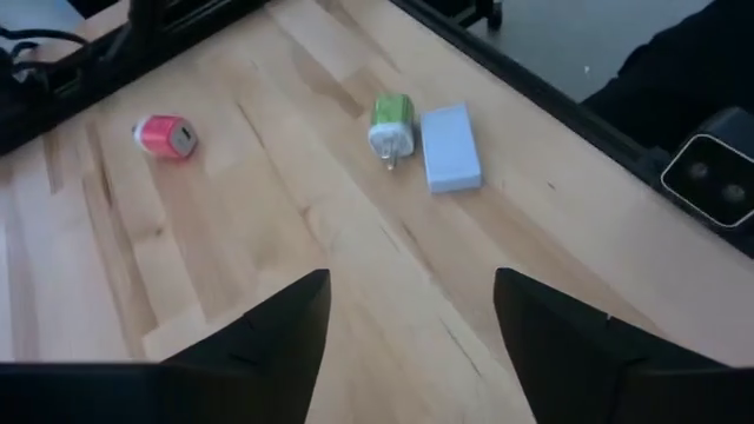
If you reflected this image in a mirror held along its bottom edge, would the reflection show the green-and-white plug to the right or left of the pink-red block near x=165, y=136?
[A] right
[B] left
[A] right
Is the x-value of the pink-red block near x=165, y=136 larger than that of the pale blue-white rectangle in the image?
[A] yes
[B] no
[B] no
